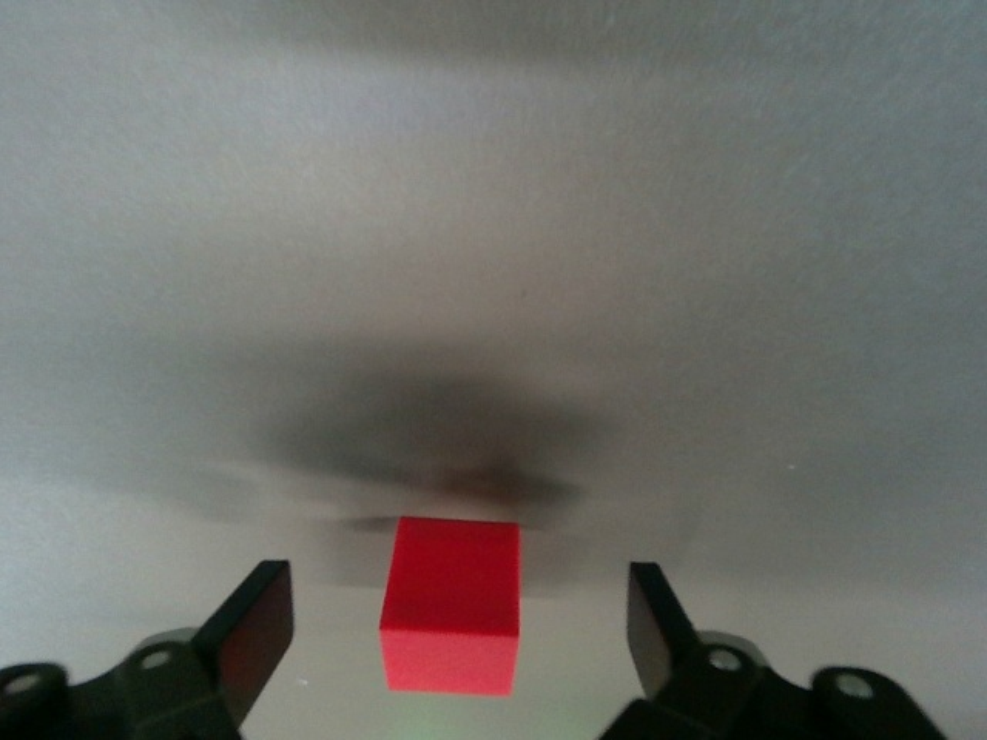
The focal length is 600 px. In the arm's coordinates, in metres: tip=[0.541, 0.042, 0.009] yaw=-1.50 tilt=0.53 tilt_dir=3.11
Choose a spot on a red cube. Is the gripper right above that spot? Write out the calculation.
Red cube: at (451, 611)
Where the gripper would land: (460, 602)
Error right in the picture: about -0.001 m
Error up in the picture: about 0.017 m
Picture right, in the arm's axes = (cos(yaw), sin(yaw)) = (cos(-1.50), sin(-1.50)) = (0.071, -0.997)
Picture up, in the arm's axes = (-sin(yaw), cos(yaw)) = (0.997, 0.071)
Move = error right * picture right + error up * picture up = -0.001 * (0.071, -0.997) + 0.017 * (0.997, 0.071) = (0.017, 0.002) m
Goal = tip + move = (0.541, 0.042) + (0.017, 0.002) = (0.558, 0.044) m
Length of the move = sqrt(0.017^2 + 0.002^2) = 0.017 m
Lined up (within 0.02 m)? 0.017 < 0.02, so yes
